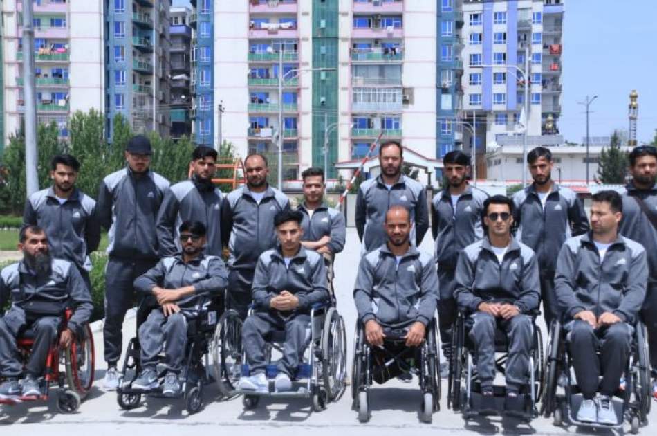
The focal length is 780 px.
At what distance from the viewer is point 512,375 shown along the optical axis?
5.39 meters

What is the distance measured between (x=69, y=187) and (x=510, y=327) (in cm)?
371

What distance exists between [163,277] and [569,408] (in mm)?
3231

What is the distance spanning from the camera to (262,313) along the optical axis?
19.8ft

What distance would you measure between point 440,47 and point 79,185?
3895 cm

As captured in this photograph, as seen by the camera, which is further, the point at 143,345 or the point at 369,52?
the point at 369,52

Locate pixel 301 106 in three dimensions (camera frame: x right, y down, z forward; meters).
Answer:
(-2.04, -8.55, 59.91)

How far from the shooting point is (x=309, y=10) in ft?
194

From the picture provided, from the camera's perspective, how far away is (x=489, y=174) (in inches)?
3036

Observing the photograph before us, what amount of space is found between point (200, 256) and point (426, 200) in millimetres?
2027

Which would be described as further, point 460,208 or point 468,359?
point 460,208

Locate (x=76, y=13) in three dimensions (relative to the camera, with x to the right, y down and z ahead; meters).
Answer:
(-19.59, -15.88, 60.84)

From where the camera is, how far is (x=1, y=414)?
19.0 ft

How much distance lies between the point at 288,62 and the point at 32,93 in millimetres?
51329

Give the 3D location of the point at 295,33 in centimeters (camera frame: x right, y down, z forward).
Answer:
(-249, -1399, 5944)

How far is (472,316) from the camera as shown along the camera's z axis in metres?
5.75

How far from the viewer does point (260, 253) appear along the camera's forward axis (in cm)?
669

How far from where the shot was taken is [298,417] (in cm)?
579

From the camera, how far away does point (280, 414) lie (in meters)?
5.86

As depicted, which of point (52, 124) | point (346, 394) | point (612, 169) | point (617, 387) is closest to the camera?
point (617, 387)

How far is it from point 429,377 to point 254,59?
2243 inches

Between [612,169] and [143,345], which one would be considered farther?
[612,169]

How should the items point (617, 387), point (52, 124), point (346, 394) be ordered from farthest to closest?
point (52, 124)
point (346, 394)
point (617, 387)
